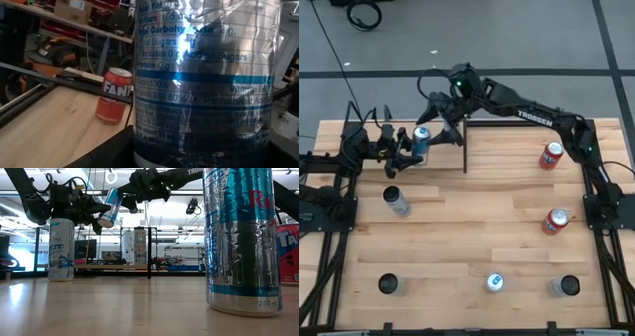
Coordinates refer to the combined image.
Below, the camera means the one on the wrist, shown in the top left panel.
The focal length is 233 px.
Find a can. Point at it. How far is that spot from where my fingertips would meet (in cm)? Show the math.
Where the fingertips would meet: at (199, 137), depth ≈ 11.0 cm
Can: at (205, 87), depth ≈ 7.0 cm
Forward = object depth - fingertip depth = 7.0 - 11.0 = -4.0 cm
Right of the fingertips ≈ -0.2 cm
Down from the fingertips ≈ -2.2 cm
Straight-line distance = √(forward² + right² + down²) = √((-4.0)² + (-0.2)² + (-2.2)²) = 4.6 cm
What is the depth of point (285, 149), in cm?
7.9
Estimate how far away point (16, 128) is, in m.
0.420
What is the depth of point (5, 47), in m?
2.309
